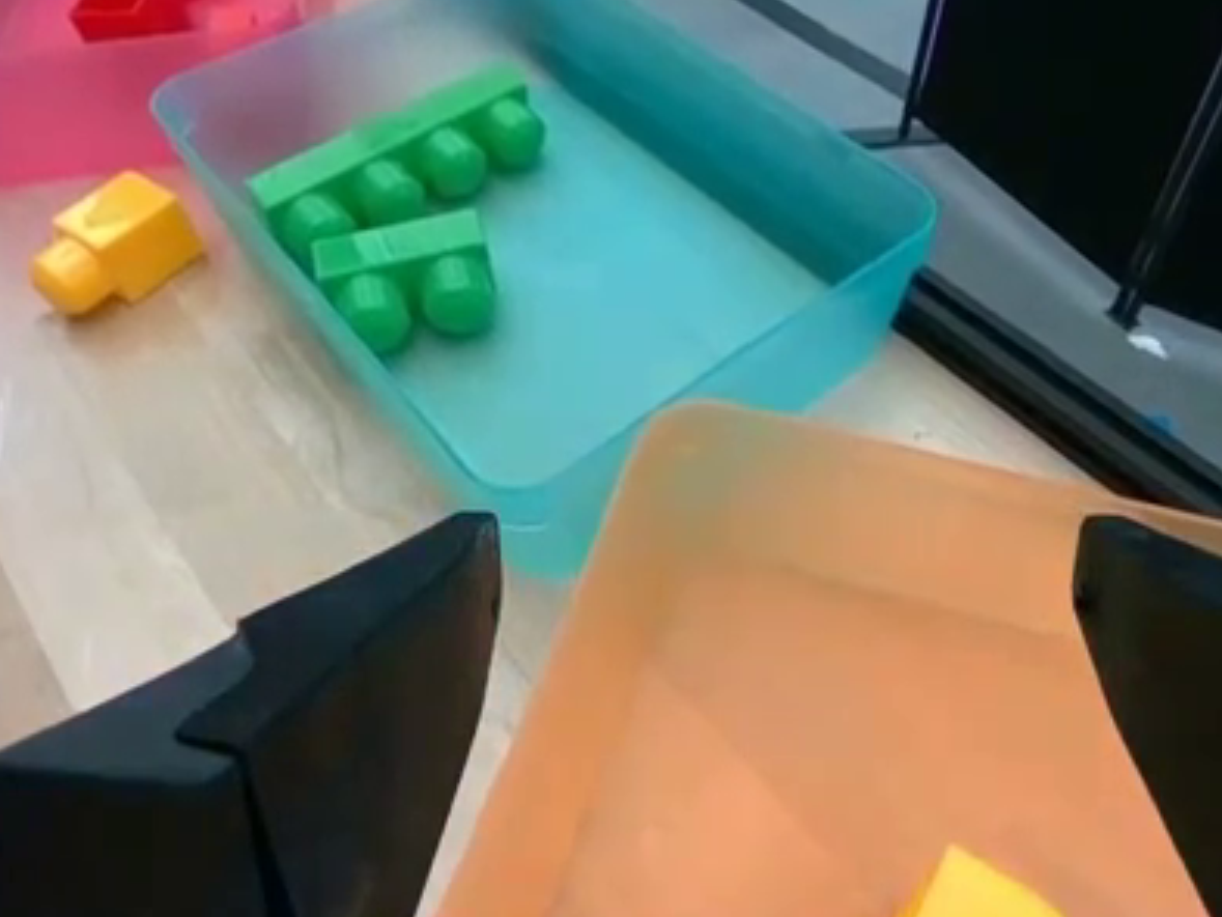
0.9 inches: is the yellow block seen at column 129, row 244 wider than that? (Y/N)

Y

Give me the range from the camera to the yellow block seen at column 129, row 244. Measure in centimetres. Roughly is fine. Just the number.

39

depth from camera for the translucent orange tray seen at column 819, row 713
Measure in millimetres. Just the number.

298

